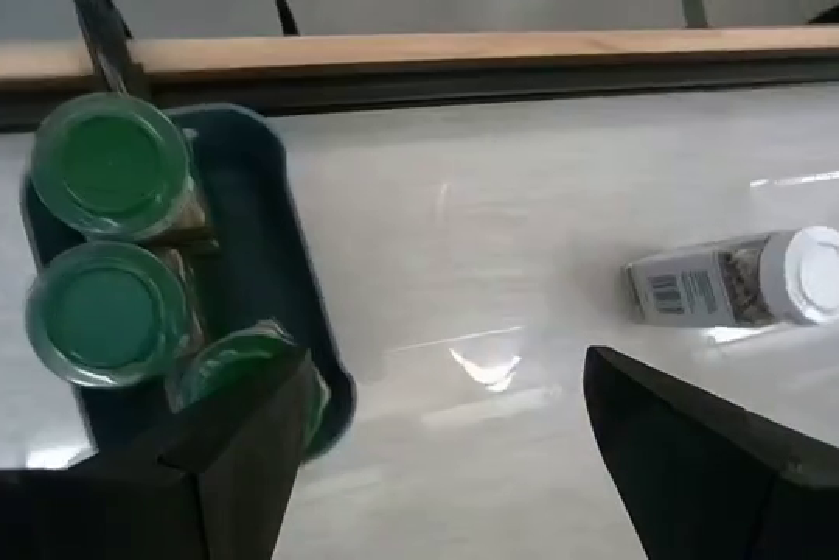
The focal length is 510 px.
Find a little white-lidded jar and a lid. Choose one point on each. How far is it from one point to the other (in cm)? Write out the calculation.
Little white-lidded jar: at (757, 280), depth ≈ 23.3 cm
Lid: at (810, 259), depth ≈ 21.9 cm
Difference across the image ≈ 1.6 cm
Depth difference = 23.3 − 21.9 = 1.4 cm
Distance = √(difference across the image² + depth difference²) = √(1.6² + 1.4²) = 2.1 cm
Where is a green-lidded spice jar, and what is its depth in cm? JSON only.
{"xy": [233, 358], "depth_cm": 16.0}
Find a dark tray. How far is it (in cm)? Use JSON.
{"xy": [257, 285], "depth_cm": 26.6}
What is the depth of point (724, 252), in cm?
24.9
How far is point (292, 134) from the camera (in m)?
0.277
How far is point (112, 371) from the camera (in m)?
0.149
